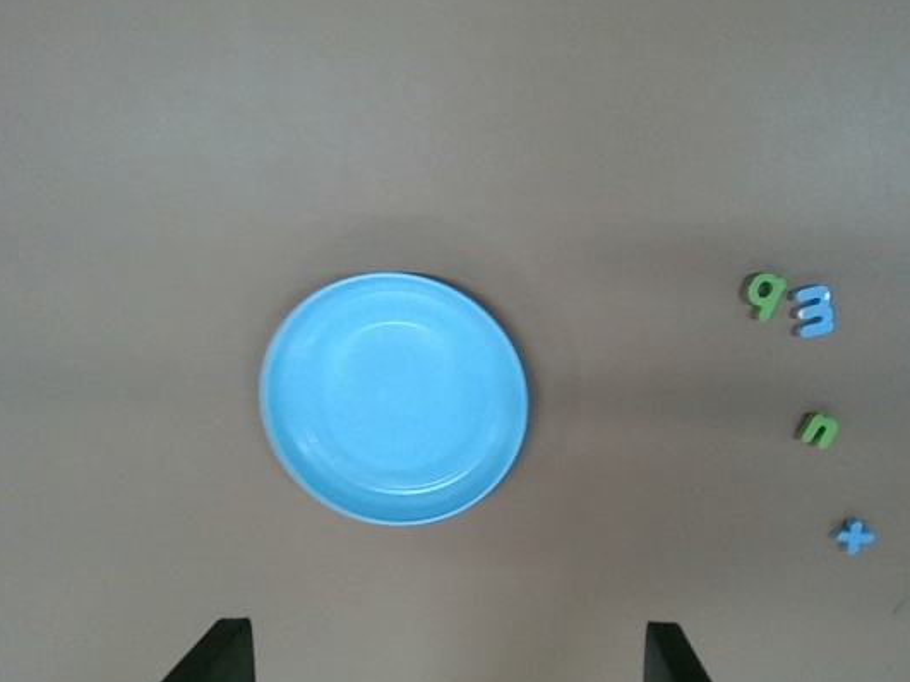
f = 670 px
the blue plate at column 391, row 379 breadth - 19.9 centimetres
